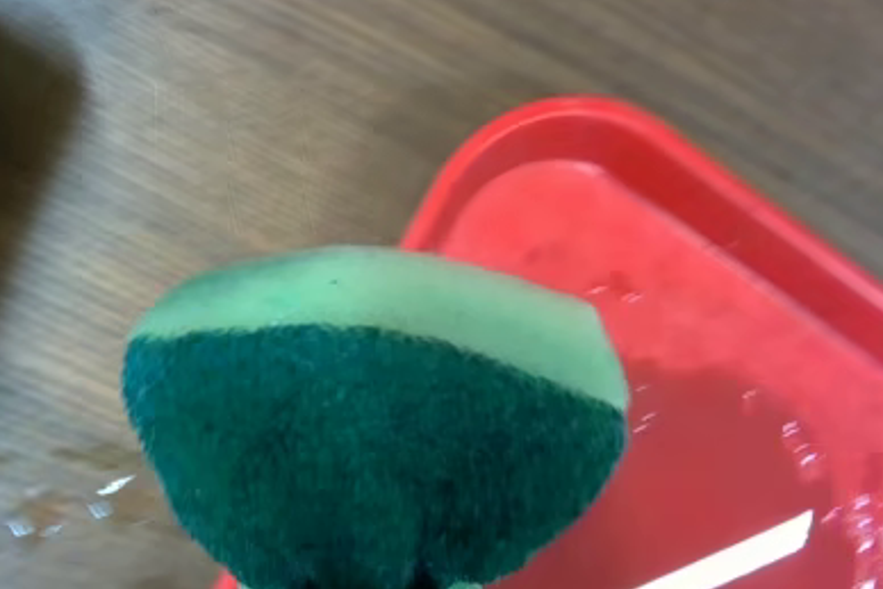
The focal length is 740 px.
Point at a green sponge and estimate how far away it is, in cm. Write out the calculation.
Position in the image: (376, 390)
Opposite edges: (151, 455), (605, 479)
Apparent span = sqrt((605 - 151)^2 + (479 - 455)^2) = 455 px
True span ≈ 5.6 cm
Distance = focal length * true span / apparent span = 740 * 5.6 / 455 = 9.1 cm
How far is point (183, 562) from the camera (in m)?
0.198
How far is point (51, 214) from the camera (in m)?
0.183
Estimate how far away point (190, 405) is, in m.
0.088
